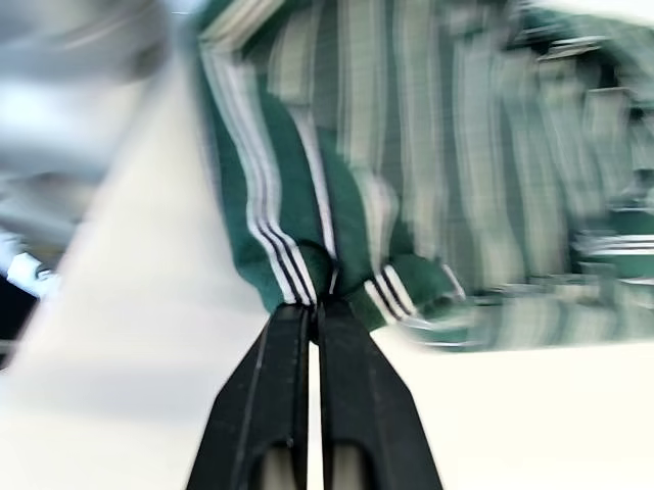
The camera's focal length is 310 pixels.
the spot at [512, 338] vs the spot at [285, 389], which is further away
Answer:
spot at [512, 338]
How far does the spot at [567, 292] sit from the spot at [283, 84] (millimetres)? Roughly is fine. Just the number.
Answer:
168
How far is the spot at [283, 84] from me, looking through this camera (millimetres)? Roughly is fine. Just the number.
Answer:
148
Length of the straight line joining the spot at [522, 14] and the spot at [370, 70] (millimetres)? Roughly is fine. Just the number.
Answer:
122
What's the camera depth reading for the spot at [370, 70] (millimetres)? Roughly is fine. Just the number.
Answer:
170
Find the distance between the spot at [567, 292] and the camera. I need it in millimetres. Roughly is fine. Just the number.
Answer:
149
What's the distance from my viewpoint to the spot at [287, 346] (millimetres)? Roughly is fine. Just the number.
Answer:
68
